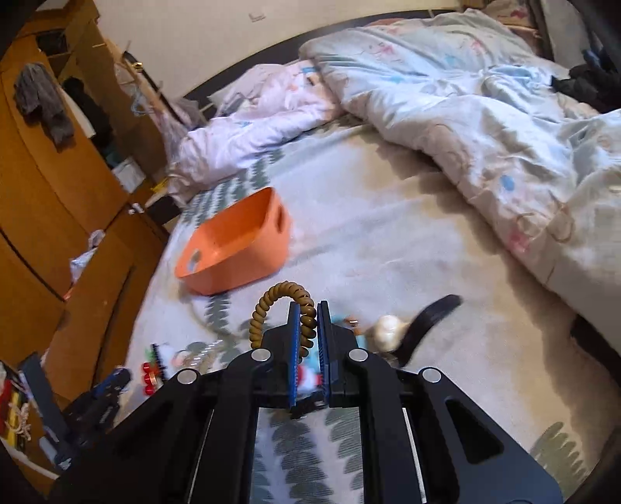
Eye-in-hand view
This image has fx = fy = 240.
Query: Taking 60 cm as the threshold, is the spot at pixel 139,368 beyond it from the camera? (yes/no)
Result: no
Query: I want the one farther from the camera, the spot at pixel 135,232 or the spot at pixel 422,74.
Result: spot at pixel 135,232
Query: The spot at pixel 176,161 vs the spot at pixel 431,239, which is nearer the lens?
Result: spot at pixel 431,239
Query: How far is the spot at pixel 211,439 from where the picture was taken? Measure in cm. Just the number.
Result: 4.4
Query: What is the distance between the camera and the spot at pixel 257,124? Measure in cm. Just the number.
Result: 69.9
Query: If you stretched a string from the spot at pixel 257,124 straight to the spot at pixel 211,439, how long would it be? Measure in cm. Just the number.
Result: 81.0
